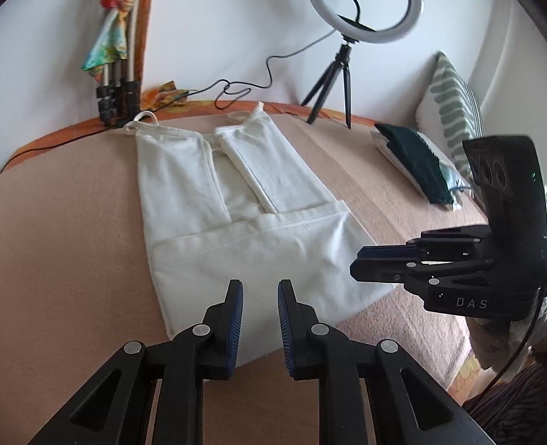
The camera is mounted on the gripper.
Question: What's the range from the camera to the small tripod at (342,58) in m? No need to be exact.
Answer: 0.37

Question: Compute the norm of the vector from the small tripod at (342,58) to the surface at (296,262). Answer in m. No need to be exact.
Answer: 0.44

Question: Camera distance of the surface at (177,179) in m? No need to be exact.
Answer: 0.22

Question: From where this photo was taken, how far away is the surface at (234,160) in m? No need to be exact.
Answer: 0.26

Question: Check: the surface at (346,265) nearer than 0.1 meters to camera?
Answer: nope

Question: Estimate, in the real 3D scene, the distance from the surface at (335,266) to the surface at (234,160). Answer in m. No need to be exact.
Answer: 0.16

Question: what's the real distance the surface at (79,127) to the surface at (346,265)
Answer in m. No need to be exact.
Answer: 0.49

